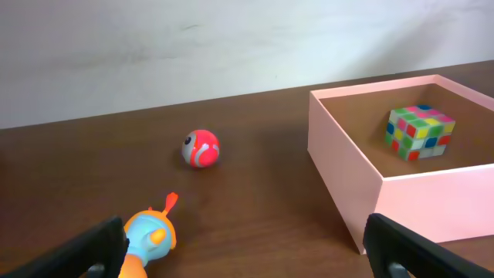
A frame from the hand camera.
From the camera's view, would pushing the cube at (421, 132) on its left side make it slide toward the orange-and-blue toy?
no
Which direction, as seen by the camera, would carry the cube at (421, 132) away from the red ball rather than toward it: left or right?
right
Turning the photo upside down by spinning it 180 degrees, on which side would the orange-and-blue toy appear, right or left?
right
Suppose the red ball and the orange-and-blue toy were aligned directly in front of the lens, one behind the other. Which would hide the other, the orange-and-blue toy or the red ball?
the orange-and-blue toy
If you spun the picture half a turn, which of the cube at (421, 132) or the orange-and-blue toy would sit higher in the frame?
the orange-and-blue toy
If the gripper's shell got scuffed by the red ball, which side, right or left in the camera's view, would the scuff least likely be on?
right
